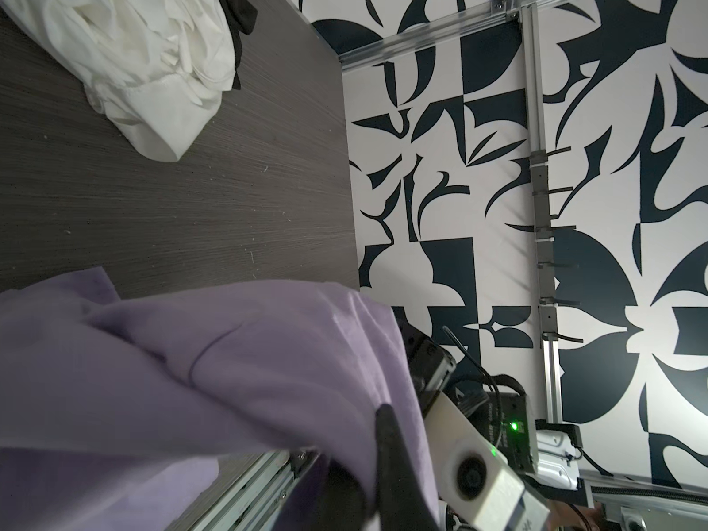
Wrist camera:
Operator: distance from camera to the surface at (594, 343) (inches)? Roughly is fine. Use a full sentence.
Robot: From the viewpoint of this photo, the surface at (594, 343) is 26 in away.
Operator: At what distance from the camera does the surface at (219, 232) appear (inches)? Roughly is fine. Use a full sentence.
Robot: The surface at (219, 232) lies at roughly 15 in from the camera.
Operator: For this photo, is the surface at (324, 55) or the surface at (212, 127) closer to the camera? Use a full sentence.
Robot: Of the surface at (324, 55) and the surface at (212, 127), nearest the camera position is the surface at (212, 127).
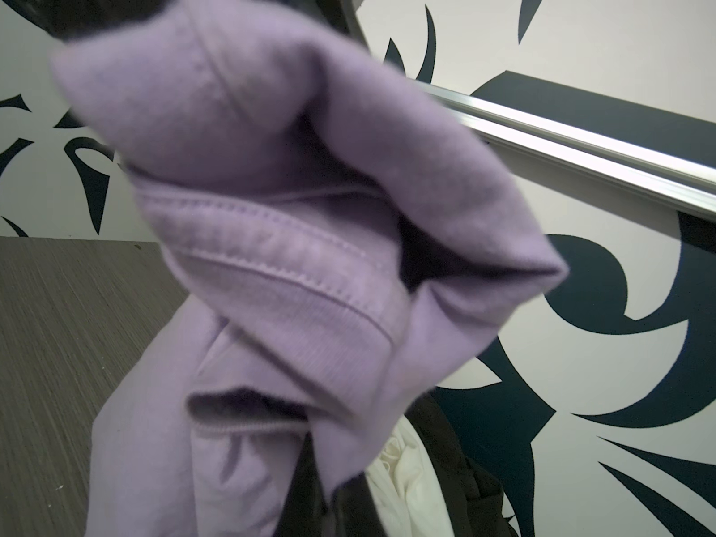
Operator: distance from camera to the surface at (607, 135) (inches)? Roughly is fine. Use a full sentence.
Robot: From the viewpoint of this photo, the surface at (607, 135) is 13 in away.
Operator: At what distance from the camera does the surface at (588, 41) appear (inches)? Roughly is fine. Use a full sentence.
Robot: The surface at (588, 41) lies at roughly 13 in from the camera.
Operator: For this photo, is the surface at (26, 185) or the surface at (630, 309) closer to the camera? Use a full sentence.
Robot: Of the surface at (26, 185) and the surface at (630, 309), nearest the camera position is the surface at (630, 309).
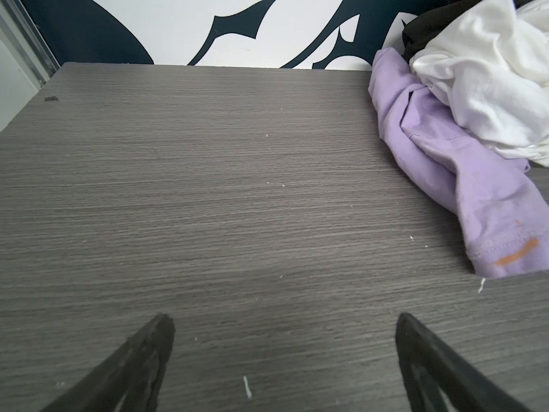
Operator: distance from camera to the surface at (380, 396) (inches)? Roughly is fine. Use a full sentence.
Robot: From the viewpoint of this photo, the surface at (380, 396) is 5 in away.
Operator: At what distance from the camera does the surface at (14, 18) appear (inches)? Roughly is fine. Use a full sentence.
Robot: The surface at (14, 18) lies at roughly 12 in from the camera.
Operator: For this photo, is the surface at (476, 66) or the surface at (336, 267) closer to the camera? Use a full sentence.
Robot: Of the surface at (476, 66) and the surface at (336, 267), nearest the camera position is the surface at (336, 267).
